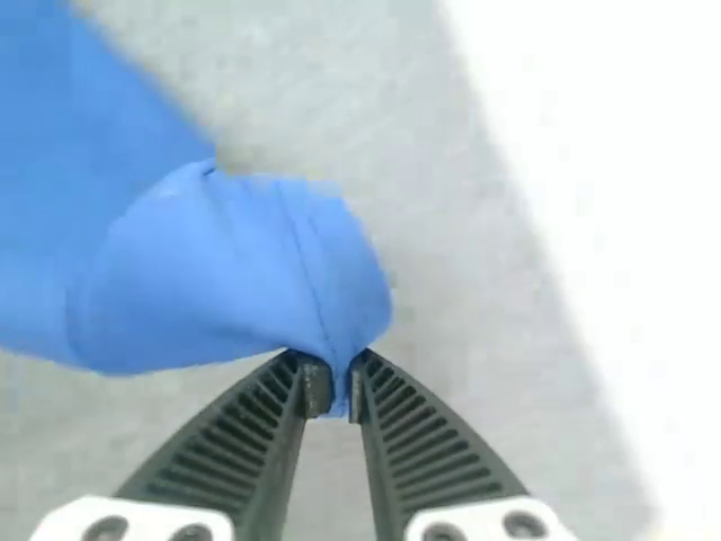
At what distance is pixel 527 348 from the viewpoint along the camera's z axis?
1.463 ft

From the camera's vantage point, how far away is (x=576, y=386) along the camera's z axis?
0.479m

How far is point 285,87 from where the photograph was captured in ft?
1.084

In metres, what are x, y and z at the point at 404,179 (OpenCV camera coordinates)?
(0.025, -0.068, 0.379)

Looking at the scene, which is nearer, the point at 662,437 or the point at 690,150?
the point at 690,150

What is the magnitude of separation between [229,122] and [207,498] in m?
0.273

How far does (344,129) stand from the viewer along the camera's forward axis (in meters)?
0.352

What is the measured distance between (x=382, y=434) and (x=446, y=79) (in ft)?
1.156

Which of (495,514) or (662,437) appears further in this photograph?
(662,437)

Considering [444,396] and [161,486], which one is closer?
[161,486]

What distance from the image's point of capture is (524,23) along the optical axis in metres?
0.379

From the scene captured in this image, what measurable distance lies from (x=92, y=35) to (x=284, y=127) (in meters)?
0.114

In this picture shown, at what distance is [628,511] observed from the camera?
1.698ft

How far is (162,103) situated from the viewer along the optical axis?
0.910ft

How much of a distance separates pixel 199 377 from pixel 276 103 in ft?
0.585

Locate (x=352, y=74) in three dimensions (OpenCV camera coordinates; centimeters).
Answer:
(-1.3, -13.6, 35.4)

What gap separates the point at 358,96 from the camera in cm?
35.7

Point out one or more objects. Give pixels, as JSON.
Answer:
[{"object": "blue shirt", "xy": [214, 283]}]
